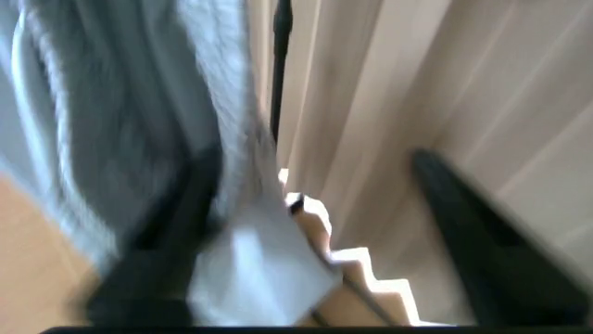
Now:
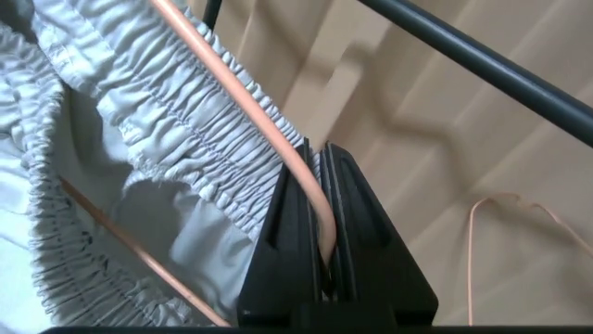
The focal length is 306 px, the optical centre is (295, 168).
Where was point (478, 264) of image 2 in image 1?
out of view
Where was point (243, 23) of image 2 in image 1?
out of view
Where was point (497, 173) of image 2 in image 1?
out of view
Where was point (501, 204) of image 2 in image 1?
out of view
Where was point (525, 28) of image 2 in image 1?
out of view
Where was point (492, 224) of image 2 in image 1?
out of view
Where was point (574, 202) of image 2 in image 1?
out of view
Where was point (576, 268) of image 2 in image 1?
out of view
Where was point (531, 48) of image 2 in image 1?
out of view
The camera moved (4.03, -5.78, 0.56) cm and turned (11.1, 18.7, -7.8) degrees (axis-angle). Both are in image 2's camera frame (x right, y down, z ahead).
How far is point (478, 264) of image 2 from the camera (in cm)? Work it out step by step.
In image 1: out of view, so can't triangulate
Depth ≈ 52.5 cm
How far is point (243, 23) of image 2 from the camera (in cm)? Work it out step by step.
In image 1: out of view, so can't triangulate
Depth ≈ 60.8 cm
